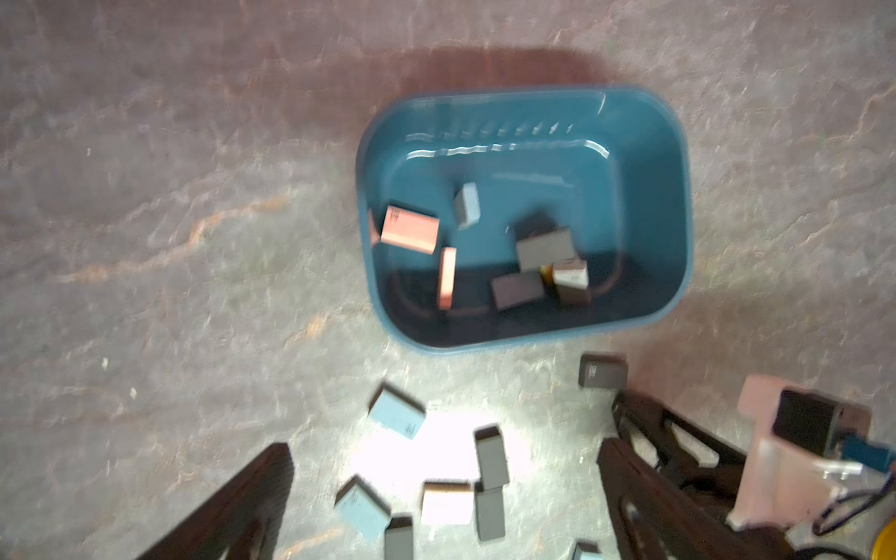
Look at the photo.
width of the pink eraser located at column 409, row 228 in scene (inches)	1.1
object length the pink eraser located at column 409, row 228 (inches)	1.7
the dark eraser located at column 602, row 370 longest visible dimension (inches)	1.9
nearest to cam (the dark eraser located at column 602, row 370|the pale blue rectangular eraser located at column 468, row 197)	pale blue rectangular eraser
